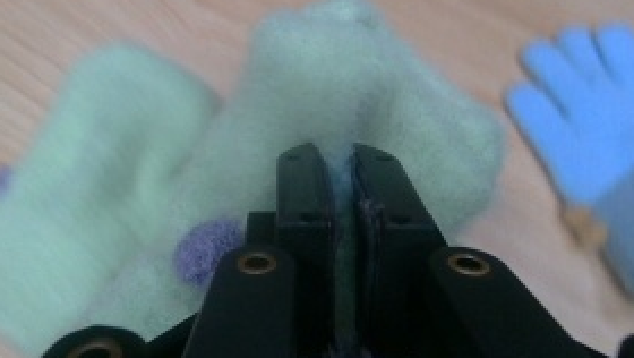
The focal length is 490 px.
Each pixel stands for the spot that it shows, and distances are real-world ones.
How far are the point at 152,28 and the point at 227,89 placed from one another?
49 millimetres

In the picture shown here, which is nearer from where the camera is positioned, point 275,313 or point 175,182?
point 275,313

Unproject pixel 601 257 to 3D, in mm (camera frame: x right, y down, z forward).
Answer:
(113, 31, 205)

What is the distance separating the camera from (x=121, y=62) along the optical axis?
184 millimetres

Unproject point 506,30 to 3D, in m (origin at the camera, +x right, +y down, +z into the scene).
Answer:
(0.094, -0.074, 0.249)

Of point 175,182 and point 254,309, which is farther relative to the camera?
point 175,182

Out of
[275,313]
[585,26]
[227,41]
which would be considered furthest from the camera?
[585,26]

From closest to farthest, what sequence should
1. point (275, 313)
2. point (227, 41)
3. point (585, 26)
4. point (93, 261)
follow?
point (275, 313) < point (93, 261) < point (227, 41) < point (585, 26)

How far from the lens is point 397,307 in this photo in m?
0.079

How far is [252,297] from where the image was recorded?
0.064 metres

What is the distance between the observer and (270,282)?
0.068 m

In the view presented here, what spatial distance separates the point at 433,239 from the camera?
78 mm

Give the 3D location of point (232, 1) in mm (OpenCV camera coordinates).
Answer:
(-42, -87, 236)

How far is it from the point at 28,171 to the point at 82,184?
0.023 m

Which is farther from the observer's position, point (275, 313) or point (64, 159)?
point (64, 159)

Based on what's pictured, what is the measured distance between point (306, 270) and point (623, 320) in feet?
0.559

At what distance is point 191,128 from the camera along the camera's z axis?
17.6 centimetres

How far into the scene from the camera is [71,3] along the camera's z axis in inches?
8.80

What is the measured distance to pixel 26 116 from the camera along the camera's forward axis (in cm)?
19.7

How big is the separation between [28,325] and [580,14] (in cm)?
28.4

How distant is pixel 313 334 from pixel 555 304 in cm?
14.9

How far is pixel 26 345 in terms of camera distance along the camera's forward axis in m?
0.148

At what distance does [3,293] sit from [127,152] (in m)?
0.060
